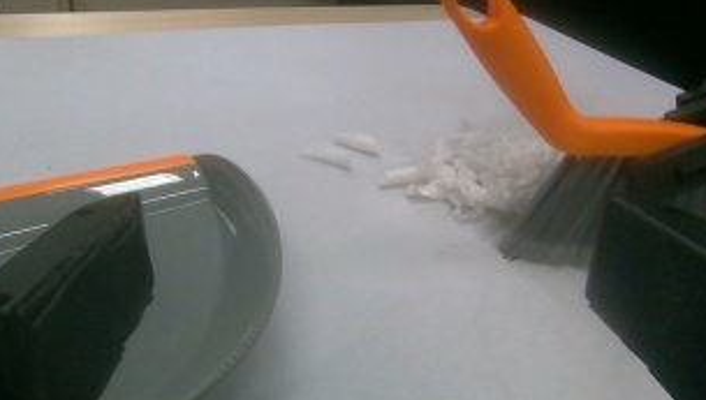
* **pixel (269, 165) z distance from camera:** 28 cm
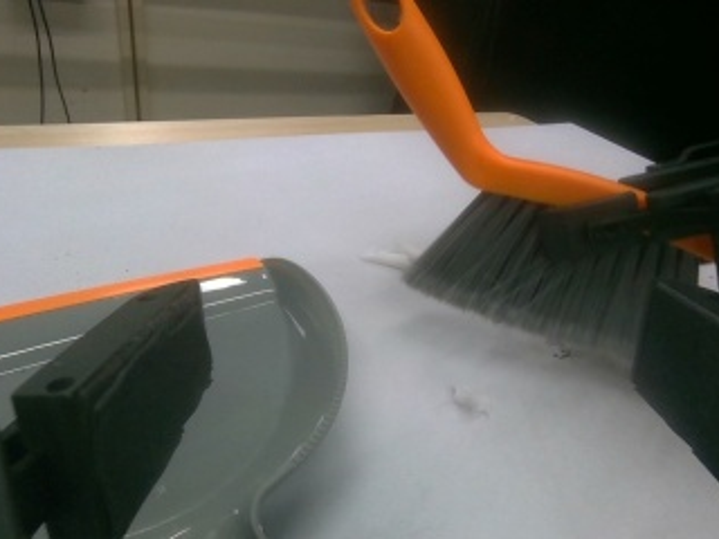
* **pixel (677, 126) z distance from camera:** 89 cm
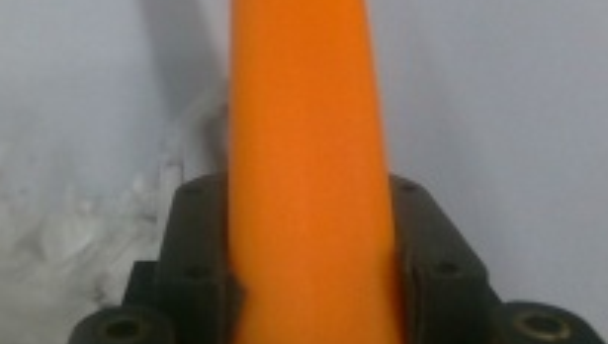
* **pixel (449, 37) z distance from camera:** 19 cm
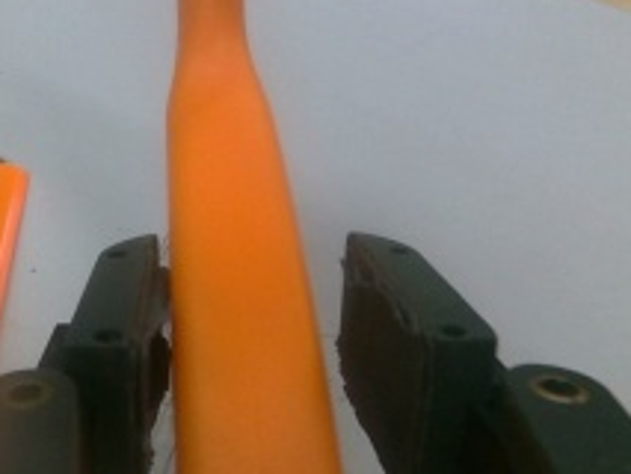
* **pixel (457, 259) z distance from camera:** 20 cm
